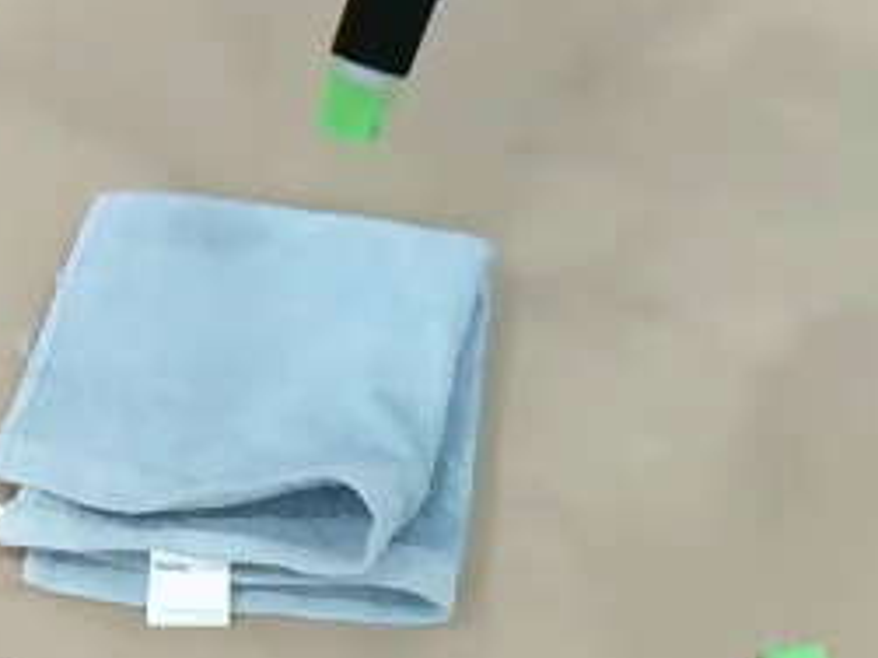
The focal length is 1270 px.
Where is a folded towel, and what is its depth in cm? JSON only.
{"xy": [271, 404], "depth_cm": 52.0}
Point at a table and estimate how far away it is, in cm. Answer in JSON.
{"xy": [848, 323], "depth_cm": 55.8}
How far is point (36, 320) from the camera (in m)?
0.545
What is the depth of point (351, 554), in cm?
48.3
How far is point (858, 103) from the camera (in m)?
0.641
